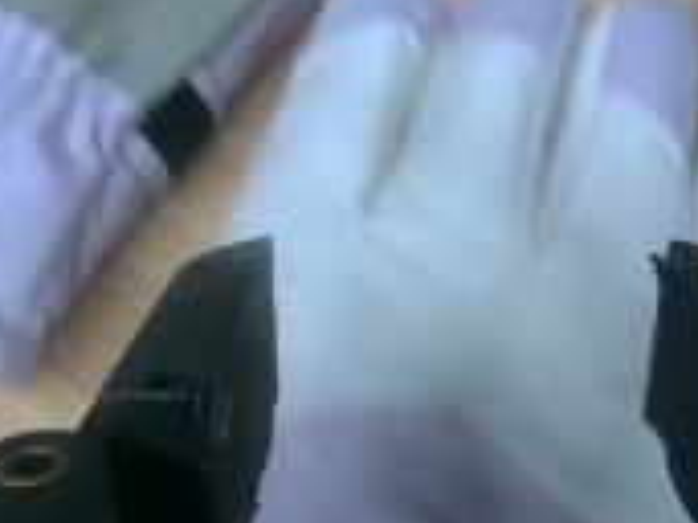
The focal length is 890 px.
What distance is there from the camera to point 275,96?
8.39 inches

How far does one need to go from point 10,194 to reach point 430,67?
0.274 feet

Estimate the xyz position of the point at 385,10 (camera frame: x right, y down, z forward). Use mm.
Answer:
(8, -51, 180)

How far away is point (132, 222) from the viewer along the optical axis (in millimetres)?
190

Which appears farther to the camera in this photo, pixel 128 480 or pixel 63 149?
pixel 63 149

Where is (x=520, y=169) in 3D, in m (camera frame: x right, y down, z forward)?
(0.030, -0.016, 0.156)

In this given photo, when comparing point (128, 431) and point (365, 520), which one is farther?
point (365, 520)

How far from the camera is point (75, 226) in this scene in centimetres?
17.5

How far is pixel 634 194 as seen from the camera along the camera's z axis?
155mm

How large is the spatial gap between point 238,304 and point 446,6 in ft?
0.377

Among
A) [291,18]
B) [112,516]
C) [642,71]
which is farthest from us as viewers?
[291,18]

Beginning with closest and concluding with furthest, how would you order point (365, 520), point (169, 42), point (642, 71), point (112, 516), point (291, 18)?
point (112, 516) < point (365, 520) < point (642, 71) < point (169, 42) < point (291, 18)

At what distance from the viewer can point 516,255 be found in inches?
5.92

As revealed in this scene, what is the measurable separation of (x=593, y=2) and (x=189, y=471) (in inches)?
7.04

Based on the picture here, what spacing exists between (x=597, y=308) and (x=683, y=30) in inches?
2.78

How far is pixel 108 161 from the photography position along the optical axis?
18.0cm

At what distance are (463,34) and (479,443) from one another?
7.9cm

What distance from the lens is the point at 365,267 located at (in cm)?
15.0

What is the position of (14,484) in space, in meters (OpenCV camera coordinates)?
(-0.025, 0.017, 0.066)

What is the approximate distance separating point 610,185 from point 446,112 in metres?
0.032

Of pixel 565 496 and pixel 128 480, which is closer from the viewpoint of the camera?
pixel 128 480

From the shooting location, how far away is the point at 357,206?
0.154m

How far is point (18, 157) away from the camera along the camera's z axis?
6.87 inches
